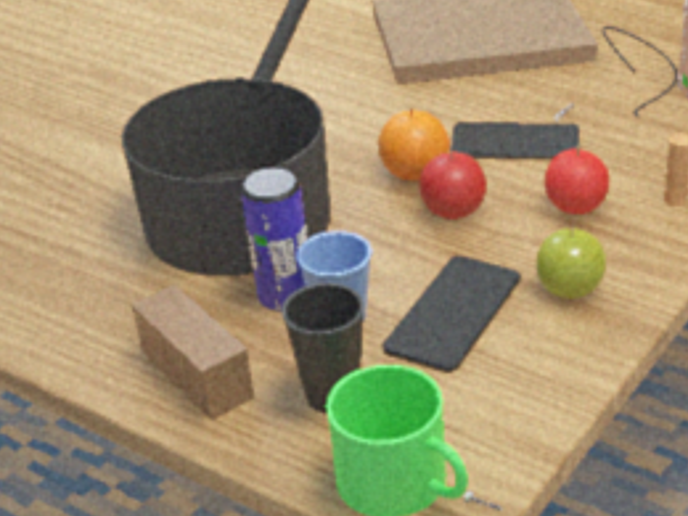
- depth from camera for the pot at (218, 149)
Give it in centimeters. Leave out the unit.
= 146
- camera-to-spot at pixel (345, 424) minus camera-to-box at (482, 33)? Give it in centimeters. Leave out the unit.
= -57
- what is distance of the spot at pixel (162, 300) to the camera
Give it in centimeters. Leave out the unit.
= 121
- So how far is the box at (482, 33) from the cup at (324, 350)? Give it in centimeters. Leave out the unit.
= 69
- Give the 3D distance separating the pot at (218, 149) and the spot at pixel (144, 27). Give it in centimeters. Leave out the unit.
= 39
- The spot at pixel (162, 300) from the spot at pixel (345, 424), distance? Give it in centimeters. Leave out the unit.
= 23
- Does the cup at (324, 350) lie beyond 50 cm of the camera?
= yes
